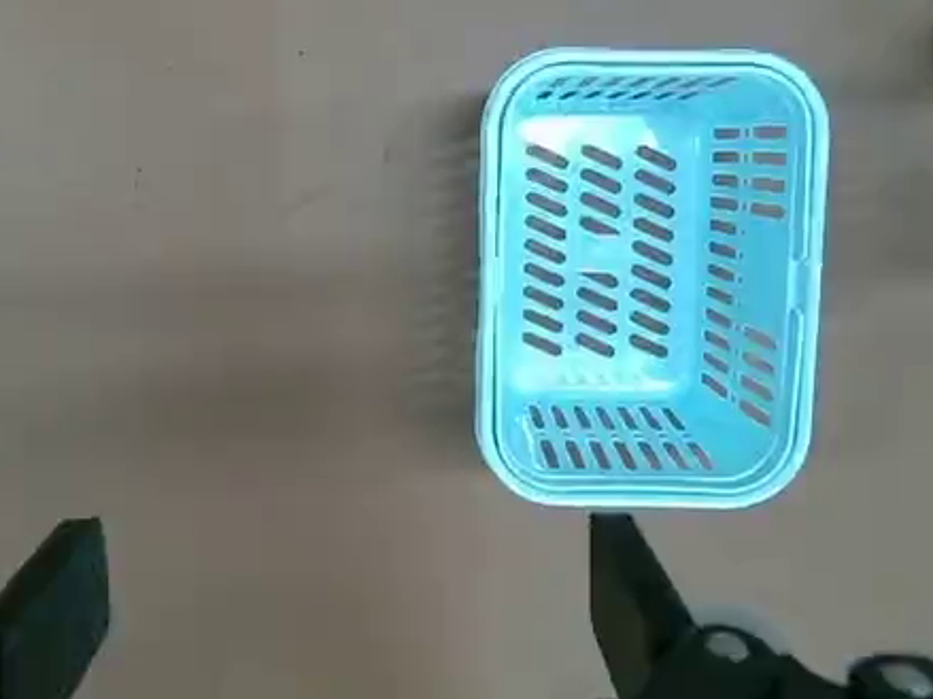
width check, the blue basket at pixel (655, 181) vs 38 cm: is it wider
Write 1 for yes and 0 for no.
0
Where along the depth axis is the blue basket at pixel (655, 181), counting from the camera? In centimeters, please. A rough figure will do. Use a full sentence.
The picture puts the blue basket at pixel (655, 181) at a depth of 63 cm.
